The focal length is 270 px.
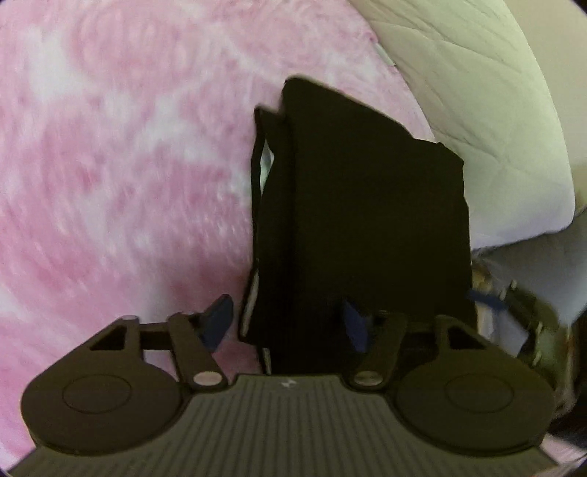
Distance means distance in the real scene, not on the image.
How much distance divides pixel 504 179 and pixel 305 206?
0.398 m

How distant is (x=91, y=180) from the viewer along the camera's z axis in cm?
12.6

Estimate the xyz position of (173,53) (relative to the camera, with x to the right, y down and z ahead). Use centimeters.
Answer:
(-9.0, -14.4, 15.6)

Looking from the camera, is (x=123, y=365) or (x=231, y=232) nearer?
(x=123, y=365)

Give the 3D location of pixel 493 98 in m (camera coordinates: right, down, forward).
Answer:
(0.313, -0.222, 0.292)

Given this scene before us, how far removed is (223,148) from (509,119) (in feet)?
1.426

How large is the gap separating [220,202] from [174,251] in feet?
0.145

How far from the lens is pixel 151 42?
0.146 m

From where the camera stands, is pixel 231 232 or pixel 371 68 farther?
pixel 371 68

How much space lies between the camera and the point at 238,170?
0.182 meters

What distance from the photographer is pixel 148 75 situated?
14.6 cm

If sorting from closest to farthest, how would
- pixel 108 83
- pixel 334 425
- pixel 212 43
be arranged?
pixel 334 425
pixel 108 83
pixel 212 43

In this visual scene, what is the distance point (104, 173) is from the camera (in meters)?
0.131

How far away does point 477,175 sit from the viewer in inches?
14.64

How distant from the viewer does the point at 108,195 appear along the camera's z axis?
13.2 centimetres

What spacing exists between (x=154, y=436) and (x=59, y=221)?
137 millimetres

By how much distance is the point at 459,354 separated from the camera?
0.063m

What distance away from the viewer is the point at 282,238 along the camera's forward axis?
0.173 m

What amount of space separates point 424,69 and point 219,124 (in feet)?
1.112

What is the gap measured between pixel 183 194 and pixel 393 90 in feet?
1.018

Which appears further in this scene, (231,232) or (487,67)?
(487,67)

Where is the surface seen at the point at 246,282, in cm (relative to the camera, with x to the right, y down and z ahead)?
(-3.0, 2.6, 17.5)

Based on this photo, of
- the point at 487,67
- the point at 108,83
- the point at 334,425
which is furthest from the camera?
the point at 487,67
